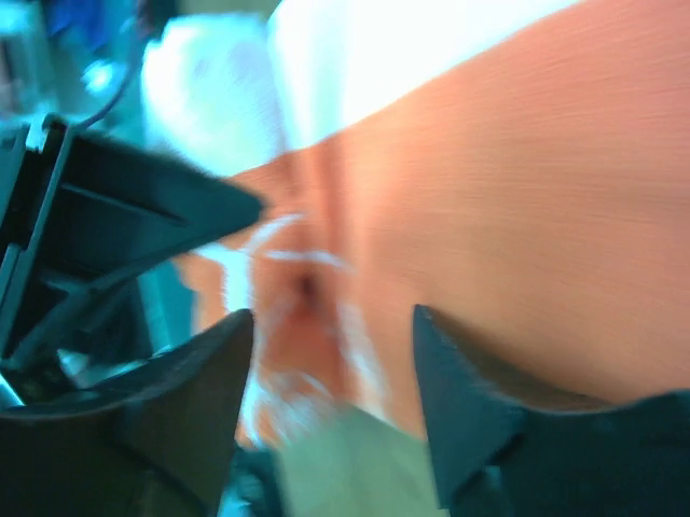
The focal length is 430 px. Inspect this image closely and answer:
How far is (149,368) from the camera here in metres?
0.092

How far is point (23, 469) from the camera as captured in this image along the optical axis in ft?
0.159

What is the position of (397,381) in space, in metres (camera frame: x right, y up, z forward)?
(0.020, -0.047, 0.167)

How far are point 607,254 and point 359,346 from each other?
4.20 inches

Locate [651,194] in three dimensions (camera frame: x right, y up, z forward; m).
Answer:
(0.064, 0.014, 0.089)

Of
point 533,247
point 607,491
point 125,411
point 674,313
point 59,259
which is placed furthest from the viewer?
point 59,259

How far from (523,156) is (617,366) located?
5.6 centimetres

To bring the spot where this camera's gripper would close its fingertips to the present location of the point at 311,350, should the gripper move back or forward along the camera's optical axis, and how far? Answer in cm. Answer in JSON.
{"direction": "forward", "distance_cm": 3.9}

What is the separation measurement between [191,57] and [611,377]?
0.177 m

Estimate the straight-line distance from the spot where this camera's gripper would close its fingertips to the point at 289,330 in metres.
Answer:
0.042

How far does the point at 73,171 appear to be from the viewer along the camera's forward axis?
16.5cm

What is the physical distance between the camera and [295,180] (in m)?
0.176

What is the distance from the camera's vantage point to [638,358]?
97mm

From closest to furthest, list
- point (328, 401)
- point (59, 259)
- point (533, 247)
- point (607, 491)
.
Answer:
point (607, 491), point (533, 247), point (59, 259), point (328, 401)

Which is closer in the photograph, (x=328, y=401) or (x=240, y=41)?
(x=240, y=41)

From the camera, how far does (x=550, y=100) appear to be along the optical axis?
0.324ft

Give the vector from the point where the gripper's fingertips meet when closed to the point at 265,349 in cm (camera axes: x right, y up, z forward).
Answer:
(-2.9, -1.8, 3.2)

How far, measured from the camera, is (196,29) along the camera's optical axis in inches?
6.46

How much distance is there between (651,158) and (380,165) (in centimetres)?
7.9

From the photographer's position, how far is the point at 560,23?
3.74 inches

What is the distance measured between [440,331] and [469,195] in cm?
3.9

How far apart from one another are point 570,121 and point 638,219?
2.7 centimetres

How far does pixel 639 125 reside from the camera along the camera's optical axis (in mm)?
88

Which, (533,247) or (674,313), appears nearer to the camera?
(674,313)

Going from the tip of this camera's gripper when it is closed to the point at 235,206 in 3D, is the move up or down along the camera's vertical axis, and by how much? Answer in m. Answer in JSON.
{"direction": "up", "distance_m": 0.042}

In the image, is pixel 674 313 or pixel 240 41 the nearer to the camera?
pixel 674 313

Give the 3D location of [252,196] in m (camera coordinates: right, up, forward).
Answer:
(-0.039, 0.027, 0.176)
